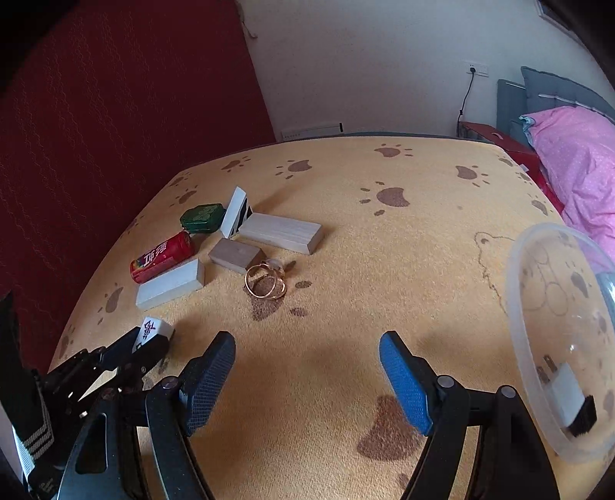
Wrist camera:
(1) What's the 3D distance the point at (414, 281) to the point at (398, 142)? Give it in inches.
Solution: Approx. 11.9 inches
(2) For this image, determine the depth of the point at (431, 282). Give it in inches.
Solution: Approx. 6.8 inches
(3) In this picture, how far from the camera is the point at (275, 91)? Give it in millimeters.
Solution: Approx. 1158 millimeters
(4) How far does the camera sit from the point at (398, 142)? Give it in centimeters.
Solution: Approx. 35.4 centimeters
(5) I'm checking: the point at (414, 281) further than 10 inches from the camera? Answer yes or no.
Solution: No
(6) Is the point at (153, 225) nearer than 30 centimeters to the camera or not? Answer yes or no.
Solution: No
